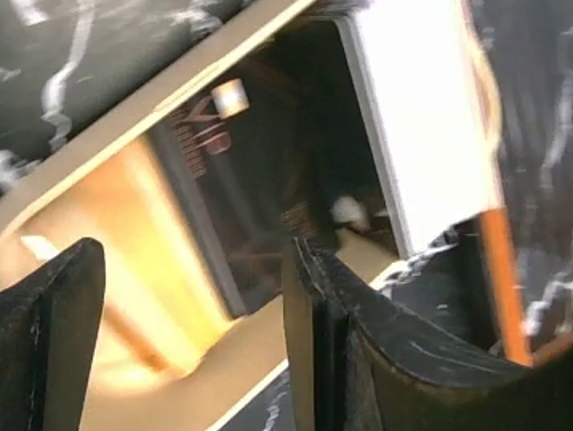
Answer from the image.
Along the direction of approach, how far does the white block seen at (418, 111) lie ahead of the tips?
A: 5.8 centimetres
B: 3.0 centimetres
A

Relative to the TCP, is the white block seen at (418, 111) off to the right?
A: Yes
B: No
A

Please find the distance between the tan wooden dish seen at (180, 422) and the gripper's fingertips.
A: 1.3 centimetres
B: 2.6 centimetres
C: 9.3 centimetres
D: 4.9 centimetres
C

